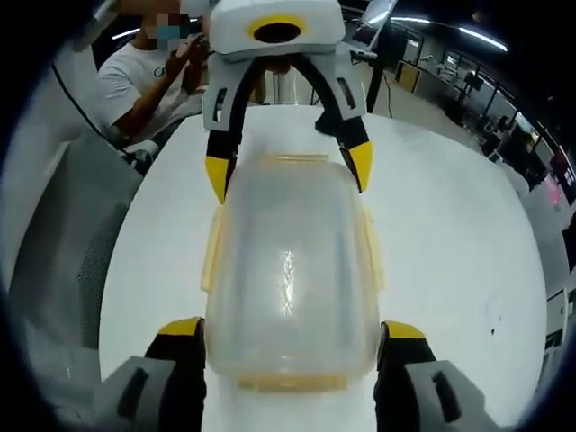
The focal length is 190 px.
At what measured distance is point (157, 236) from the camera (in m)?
0.207

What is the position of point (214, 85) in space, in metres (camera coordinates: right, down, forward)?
(-0.057, -0.111, 0.108)

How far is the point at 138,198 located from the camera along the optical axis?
0.782 ft

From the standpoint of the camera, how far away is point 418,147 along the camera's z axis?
1.053ft

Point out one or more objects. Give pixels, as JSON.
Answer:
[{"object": "yellow latches", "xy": [211, 252]}]

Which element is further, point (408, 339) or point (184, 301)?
point (184, 301)

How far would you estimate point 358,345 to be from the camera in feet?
0.332

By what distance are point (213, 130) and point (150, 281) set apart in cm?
18.3

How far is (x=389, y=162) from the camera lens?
283mm

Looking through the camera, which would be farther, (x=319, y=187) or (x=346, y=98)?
(x=319, y=187)

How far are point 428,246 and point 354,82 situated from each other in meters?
0.220

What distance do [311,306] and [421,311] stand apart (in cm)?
15.4

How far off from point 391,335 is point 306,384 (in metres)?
0.060

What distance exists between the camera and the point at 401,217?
227mm

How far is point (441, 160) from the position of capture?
30.8cm

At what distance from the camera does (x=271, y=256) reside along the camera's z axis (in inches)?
5.30

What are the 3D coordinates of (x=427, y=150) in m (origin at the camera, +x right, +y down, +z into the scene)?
(0.318, -0.175, 0.320)
